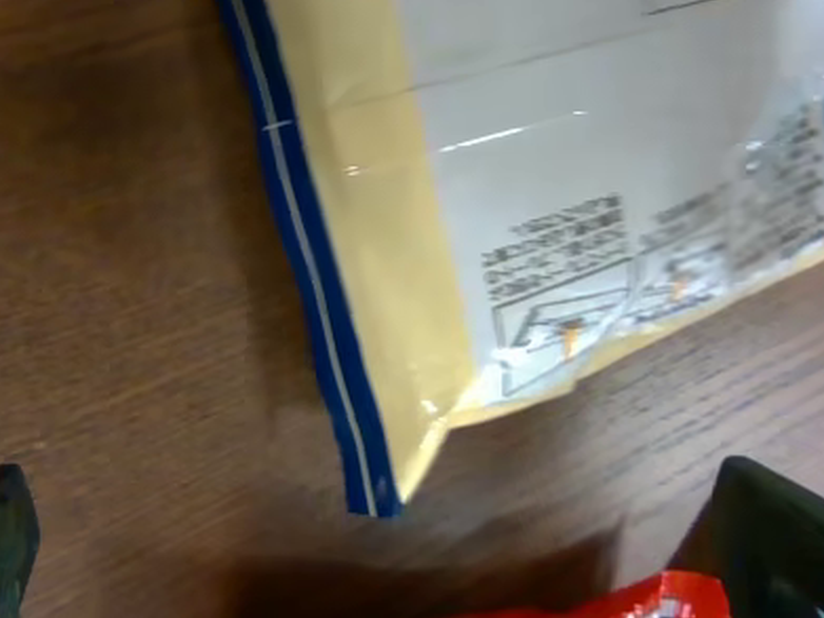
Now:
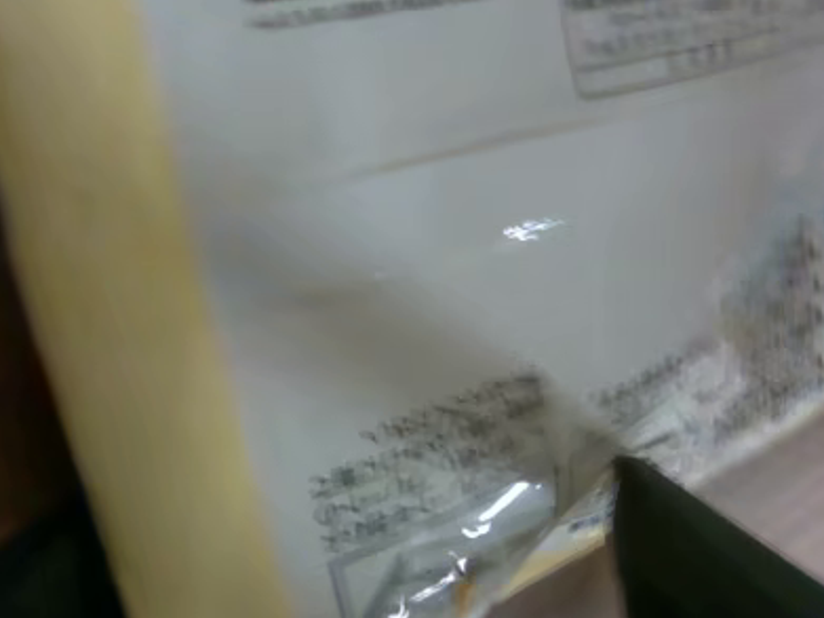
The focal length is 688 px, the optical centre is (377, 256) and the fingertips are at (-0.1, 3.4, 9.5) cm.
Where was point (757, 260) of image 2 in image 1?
[768, 135]
